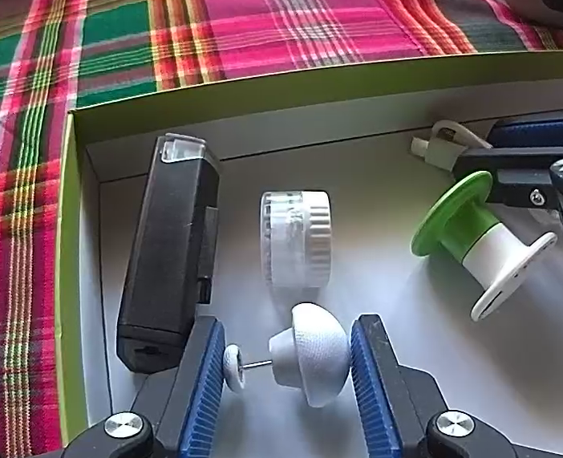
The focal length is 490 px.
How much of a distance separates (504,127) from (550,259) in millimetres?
50

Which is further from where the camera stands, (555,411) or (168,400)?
(555,411)

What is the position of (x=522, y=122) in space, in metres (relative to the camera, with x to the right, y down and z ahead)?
(0.086, -0.037, 0.158)

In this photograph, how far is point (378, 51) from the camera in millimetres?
221

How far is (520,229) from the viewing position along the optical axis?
0.528 feet

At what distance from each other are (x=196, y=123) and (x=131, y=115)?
2.2 cm

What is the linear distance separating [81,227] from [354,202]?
8.9 cm

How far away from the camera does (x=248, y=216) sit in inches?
6.37

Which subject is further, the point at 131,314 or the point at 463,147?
the point at 463,147

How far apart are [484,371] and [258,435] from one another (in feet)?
0.220

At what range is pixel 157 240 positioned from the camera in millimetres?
124

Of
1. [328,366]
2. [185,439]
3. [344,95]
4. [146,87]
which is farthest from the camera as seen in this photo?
[146,87]

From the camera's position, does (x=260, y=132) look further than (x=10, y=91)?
No

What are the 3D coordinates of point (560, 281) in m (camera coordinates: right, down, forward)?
(0.095, 0.019, 0.149)

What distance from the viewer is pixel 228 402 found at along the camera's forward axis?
0.415 ft

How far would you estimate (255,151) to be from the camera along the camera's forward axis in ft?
0.574

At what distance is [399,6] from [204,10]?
108 mm

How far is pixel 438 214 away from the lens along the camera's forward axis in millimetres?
131

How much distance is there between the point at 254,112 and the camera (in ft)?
0.531

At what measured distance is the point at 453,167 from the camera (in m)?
0.161

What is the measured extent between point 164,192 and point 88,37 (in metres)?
0.146

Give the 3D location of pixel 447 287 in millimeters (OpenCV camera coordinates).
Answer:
(52, 19, 148)

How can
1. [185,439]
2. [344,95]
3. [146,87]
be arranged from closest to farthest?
1. [185,439]
2. [344,95]
3. [146,87]
